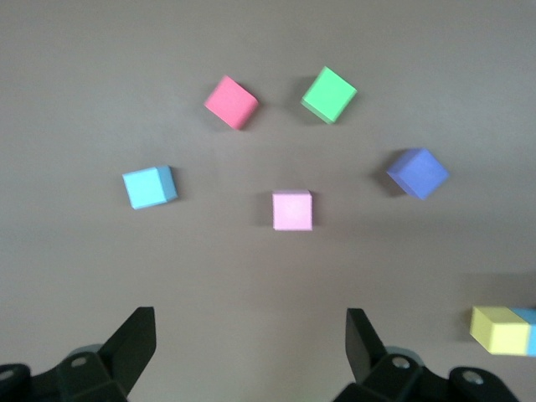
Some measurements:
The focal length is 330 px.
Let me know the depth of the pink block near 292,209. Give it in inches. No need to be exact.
About 21 inches
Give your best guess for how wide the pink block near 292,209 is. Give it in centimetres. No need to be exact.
About 7 centimetres
